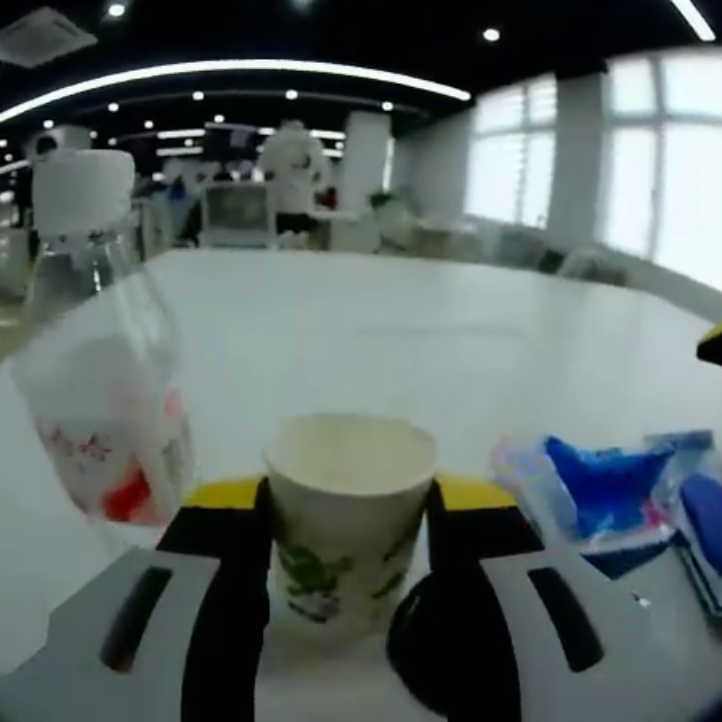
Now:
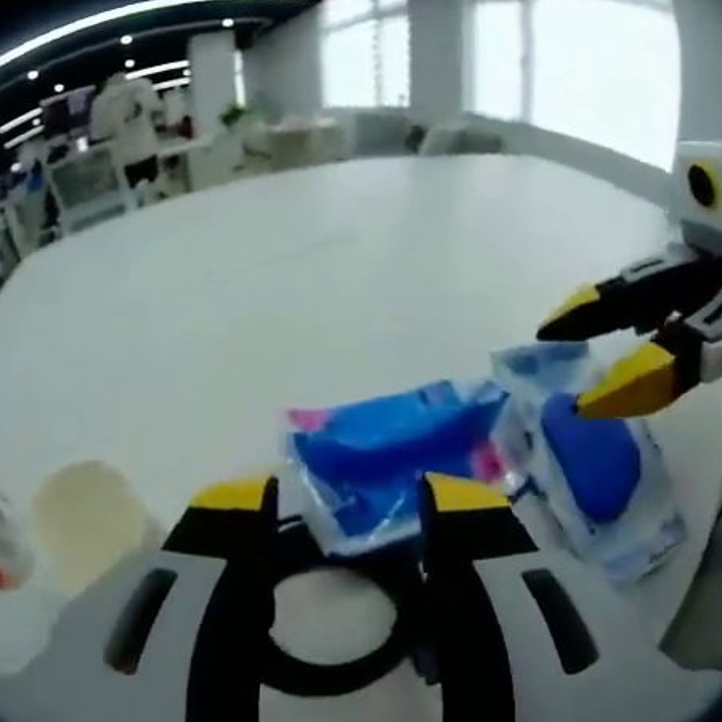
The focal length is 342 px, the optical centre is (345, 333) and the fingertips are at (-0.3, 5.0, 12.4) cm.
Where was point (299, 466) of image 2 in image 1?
[548, 470]
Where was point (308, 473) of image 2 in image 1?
[555, 478]
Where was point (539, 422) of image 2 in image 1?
[679, 492]
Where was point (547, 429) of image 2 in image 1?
[684, 497]
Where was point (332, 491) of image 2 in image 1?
[571, 499]
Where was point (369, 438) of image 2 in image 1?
[593, 462]
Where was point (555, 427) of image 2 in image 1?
[692, 496]
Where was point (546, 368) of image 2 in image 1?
[685, 452]
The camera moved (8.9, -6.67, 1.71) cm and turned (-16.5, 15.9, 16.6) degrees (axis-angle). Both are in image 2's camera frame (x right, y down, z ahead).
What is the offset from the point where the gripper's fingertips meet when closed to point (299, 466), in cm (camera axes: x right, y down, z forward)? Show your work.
Same point in image 1: (548, 470)
Lens distortion: large, but it mostly cancels out here
Corrected for the turn = (548, 470) rotated by (16.5, -15.9, -16.6) degrees = (442, 316)
Parallax in y = 316 - 466 = -150 px
Pixels from centre = 316 - 333 = -17 px
Depth = (focal length * move down - pixels from centre * move ahead) / parallax = (342 * (-6.67) - (-17) * 1.71) / (-150) = (-2281.14 - (-29.07)) / (-150) = -2252.07 / (-150) = 15.0 cm
Right of the camera ~ -2.1 cm
Down from the camera ~ 6.2 cm
Offset = (right, down, depth) - fingertips = (-2.1, 6.2, 15.0) - (-0.3, 5.0, 12.4) = (-1.8, 1.2, 2.6) cm
Would closing now pinch that exact spot? no
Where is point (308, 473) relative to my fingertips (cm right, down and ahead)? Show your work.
Same point in image 1: (555, 478)
Lens distortion: large, but it mostly cancels out here
Corrected for the turn = (555, 478) rotated by (16.5, -15.9, -16.6) degrees = (448, 321)
Parallax in y = 321 - 473 = -152 px
Pixels from centre = 321 - 333 = -12 px
Depth = (focal length * move down - pixels from centre * move ahead) / parallax = (342 * (-6.67) - (-12) * 1.71) / (-152) = (-2281.14 - (-20.52)) / (-152) = -2260.62 / (-152) = 14.9 cm
Right of the camera ~ -1.7 cm
Down from the camera ~ 6.6 cm
Offset = (right, down, depth) - fingertips = (-1.7, 6.6, 14.9) - (-0.3, 5.0, 12.4) = (-1.4, 1.6, 2.5) cm
Would closing now pinch that exact spot? no
